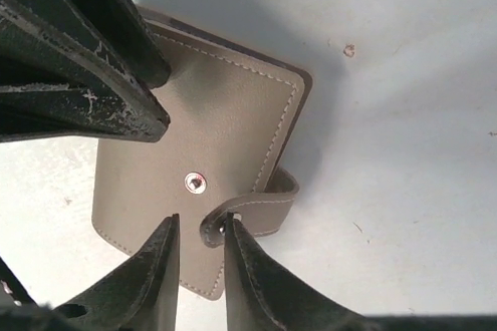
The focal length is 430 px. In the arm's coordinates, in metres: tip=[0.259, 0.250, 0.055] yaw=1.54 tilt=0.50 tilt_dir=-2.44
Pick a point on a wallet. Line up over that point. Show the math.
Wallet: at (206, 175)
Going straight down, the gripper lands at: (218, 195)
Gap right in the picture ≈ -0.005 m
Gap up in the picture ≈ 0.008 m
Picture right, in the arm's axes = (cos(yaw), sin(yaw)) = (cos(1.54), sin(1.54)) = (0.031, 1.000)
Picture up, in the arm's axes = (-sin(yaw), cos(yaw)) = (-1.000, 0.031)
Move = gap right * picture right + gap up * picture up = -0.005 * (0.031, 1.000) + 0.008 * (-1.000, 0.031) = (-0.008, -0.005) m
Goal = tip + move = (0.259, 0.250) + (-0.008, -0.005) = (0.251, 0.245) m
Distance to move = sqrt((-0.008)^2 + (-0.005)^2) = 0.009 m
Lined up before moving (within 0.02 m)? 0.009 < 0.02, so yes
